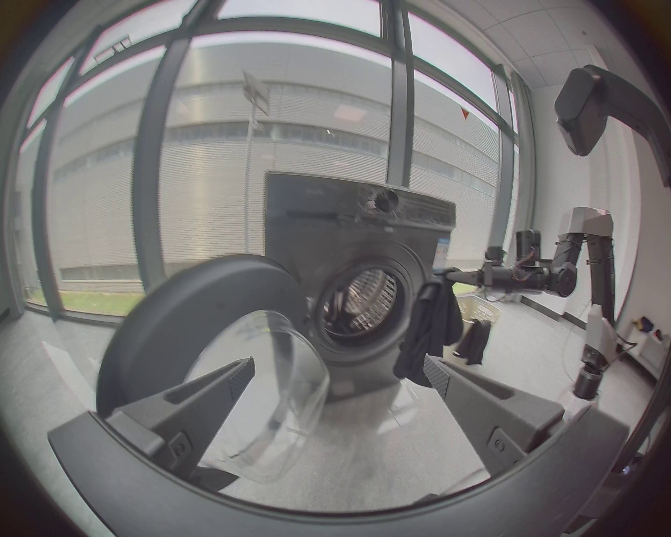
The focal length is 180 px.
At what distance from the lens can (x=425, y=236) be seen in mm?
513

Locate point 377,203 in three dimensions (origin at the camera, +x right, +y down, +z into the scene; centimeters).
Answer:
(10.5, -16.2, 43.1)

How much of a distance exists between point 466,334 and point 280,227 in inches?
35.81

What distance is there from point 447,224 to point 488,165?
1.617 metres

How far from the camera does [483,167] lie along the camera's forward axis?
1.277 m

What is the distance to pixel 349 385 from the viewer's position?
64.1 cm

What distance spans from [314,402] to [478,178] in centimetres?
201.1

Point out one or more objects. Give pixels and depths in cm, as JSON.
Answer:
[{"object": "door", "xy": [203, 329], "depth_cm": 16.2}, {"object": "basket", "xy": [482, 308], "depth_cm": 92.2}]

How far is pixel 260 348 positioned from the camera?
9.63 inches

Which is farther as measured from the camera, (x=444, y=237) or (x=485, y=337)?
(x=485, y=337)

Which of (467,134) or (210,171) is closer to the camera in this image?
(210,171)

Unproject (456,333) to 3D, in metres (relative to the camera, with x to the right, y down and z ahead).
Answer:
(0.295, 0.158, 0.376)

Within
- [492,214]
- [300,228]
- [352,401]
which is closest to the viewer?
[300,228]

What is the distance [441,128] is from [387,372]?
5.427ft

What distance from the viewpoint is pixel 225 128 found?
742 millimetres

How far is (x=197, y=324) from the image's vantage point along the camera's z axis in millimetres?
155

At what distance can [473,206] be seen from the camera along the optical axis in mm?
1375

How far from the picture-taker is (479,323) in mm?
692
